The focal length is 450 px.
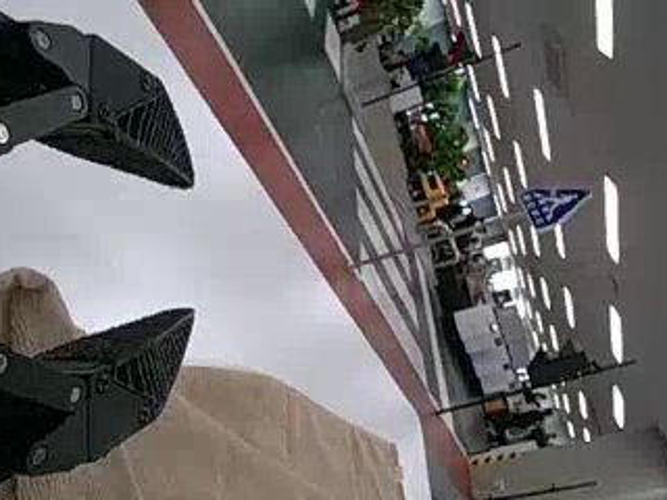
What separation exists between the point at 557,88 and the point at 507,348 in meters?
5.137

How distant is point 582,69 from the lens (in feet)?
14.892

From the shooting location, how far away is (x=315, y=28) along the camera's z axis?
6207 mm

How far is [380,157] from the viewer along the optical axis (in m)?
7.982

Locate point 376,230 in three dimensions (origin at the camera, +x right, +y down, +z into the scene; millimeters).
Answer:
(546, -250, 5684)

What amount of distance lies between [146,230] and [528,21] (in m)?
6.857

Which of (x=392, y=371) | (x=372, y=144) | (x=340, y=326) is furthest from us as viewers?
(x=372, y=144)

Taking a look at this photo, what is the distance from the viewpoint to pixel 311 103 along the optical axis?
4.670 meters

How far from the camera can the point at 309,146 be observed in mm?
4082

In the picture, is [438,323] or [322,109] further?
[438,323]

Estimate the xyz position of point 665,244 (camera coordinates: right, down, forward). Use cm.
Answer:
(295.5, -4.6, 385.2)

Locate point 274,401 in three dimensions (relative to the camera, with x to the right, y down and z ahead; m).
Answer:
(-0.061, 0.157, 0.473)

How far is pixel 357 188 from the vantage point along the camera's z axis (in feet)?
18.016

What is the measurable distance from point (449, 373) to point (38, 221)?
7.766 meters

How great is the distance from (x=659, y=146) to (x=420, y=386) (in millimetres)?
3368

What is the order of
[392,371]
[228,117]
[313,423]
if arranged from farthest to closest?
[392,371]
[228,117]
[313,423]

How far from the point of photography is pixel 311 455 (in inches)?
20.43

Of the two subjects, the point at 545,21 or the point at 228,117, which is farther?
the point at 545,21

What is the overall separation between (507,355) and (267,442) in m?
9.155

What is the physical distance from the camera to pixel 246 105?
9.704ft

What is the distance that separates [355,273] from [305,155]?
3.766 ft

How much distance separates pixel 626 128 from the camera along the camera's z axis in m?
3.942

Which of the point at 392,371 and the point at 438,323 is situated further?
the point at 438,323
